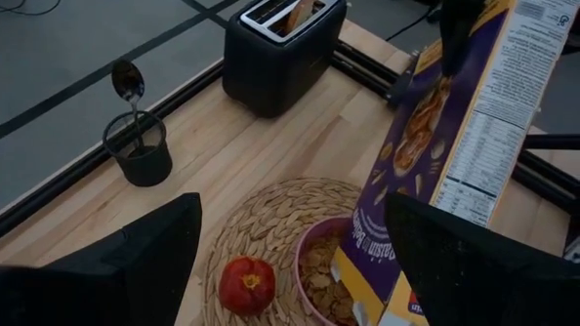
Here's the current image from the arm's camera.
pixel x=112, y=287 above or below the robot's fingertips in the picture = below
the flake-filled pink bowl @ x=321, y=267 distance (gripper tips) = 14.4 inches
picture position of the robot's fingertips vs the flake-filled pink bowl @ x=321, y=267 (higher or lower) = higher
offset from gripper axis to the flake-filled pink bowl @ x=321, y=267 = right: 2.4 inches, down: 9.7 inches
